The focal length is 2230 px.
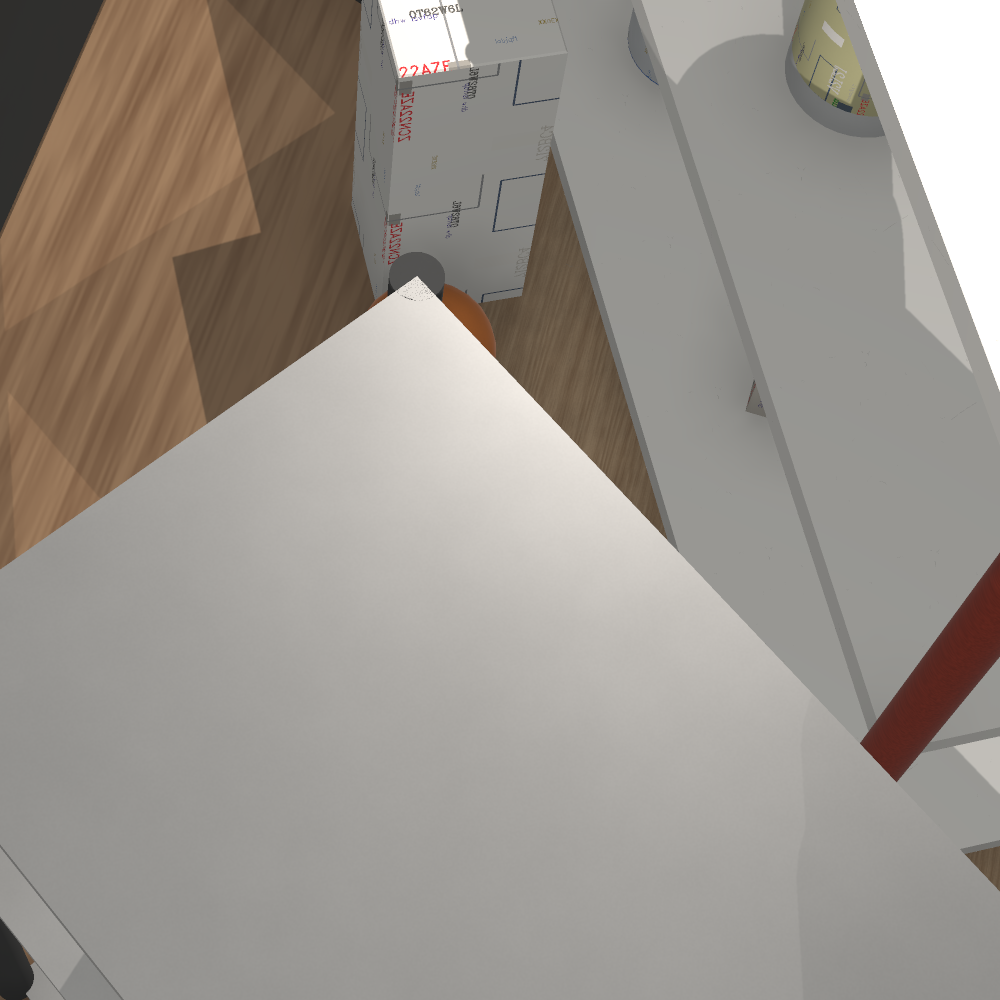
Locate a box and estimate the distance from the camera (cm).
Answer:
(455, 136), 95.5 cm

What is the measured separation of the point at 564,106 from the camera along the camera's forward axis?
3.720 ft

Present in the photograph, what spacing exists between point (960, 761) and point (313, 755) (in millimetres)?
484

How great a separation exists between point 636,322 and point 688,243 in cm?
5.3

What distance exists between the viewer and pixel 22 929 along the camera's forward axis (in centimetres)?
75.8

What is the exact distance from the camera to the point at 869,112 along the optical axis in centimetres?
89.3

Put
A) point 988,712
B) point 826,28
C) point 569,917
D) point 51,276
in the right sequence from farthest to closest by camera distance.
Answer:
1. point 51,276
2. point 826,28
3. point 988,712
4. point 569,917

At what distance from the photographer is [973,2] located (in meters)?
0.70

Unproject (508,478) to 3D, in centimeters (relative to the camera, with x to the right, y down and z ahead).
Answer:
(0.2, -0.6, 63.7)

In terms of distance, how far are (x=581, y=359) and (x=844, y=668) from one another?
19.9cm

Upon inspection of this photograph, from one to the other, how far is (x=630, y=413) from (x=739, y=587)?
10.6cm

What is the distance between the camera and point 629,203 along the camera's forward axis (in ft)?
3.65

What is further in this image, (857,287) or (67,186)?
(67,186)

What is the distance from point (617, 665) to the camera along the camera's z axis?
0.62 m

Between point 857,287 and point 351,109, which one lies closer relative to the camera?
point 857,287

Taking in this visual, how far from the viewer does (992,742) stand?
1.01 meters

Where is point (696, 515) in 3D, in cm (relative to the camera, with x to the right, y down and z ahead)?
(9.2, 0.7, 104.4)

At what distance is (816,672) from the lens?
101.7 centimetres
